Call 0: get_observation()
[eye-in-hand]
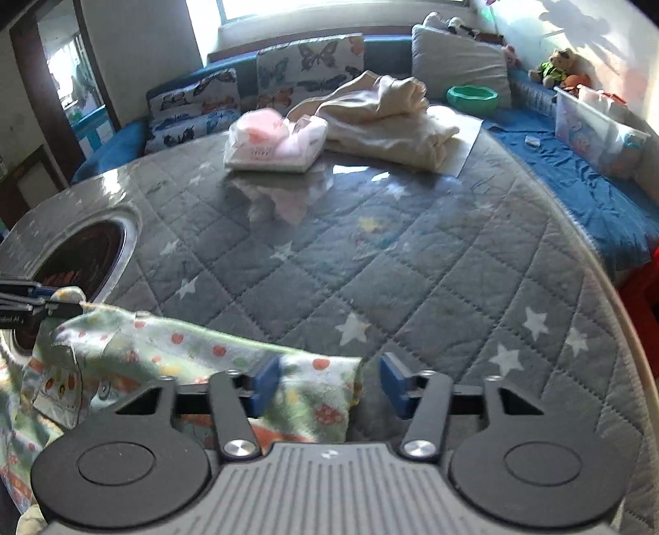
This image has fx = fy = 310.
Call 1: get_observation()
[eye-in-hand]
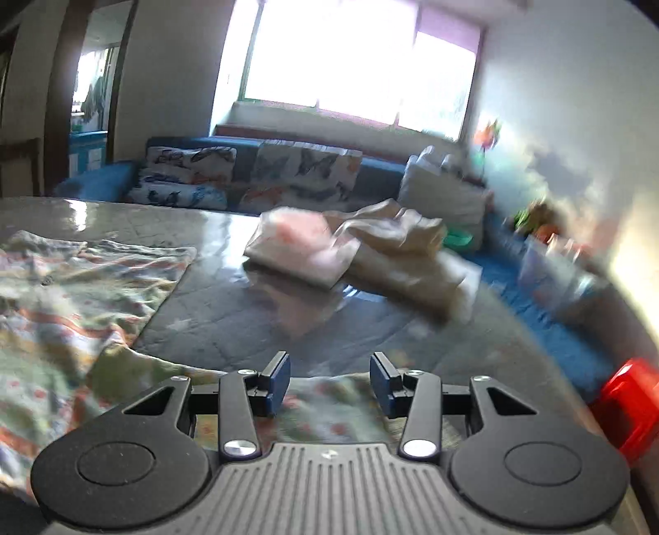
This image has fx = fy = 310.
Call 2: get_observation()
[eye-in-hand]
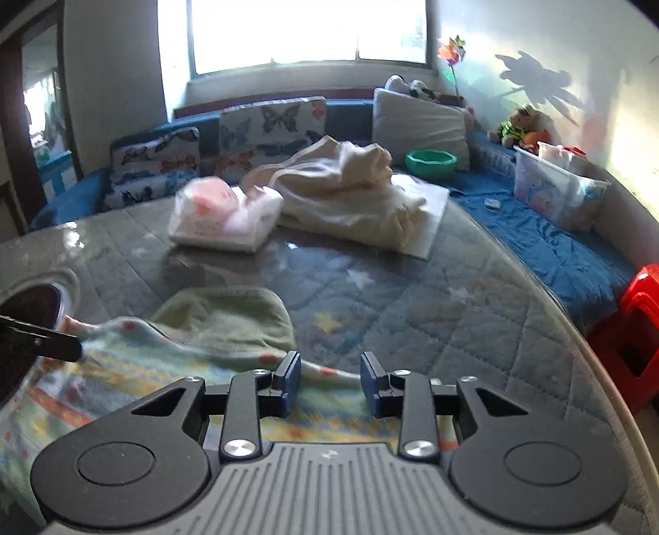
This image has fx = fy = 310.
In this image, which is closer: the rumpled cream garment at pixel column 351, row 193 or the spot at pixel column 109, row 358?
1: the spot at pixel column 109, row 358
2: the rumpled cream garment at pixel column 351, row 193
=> 1
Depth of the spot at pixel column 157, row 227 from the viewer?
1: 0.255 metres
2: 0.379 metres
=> 2
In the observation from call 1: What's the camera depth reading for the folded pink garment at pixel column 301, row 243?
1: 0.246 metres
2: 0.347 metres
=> 2
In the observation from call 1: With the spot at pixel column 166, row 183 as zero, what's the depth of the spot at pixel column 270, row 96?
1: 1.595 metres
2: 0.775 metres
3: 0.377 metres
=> 2
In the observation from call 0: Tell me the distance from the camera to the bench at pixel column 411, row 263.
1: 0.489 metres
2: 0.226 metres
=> 2
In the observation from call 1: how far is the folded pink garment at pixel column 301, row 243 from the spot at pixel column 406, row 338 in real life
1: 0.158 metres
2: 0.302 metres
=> 1
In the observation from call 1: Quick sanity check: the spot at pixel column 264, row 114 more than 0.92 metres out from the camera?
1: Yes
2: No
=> 1
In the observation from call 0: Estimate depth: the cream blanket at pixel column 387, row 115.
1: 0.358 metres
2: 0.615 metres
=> 1
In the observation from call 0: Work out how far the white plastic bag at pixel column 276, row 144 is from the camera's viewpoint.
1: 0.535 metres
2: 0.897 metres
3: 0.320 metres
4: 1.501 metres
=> 3
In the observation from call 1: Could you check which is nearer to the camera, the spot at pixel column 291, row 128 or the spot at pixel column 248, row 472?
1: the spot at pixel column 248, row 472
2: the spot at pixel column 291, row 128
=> 1
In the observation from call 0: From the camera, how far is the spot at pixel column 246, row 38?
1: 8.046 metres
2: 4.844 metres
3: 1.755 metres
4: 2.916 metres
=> 3
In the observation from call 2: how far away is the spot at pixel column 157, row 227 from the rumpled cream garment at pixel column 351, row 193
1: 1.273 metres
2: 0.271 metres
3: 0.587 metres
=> 2
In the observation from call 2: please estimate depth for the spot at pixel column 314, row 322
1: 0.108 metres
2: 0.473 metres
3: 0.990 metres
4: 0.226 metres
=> 4
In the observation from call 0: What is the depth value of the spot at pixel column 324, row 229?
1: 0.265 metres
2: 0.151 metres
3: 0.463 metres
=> 1
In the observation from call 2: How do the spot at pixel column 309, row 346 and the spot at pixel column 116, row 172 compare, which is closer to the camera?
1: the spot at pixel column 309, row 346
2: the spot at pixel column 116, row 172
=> 1
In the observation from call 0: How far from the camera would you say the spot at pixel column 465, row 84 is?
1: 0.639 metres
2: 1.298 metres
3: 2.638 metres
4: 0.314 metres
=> 2
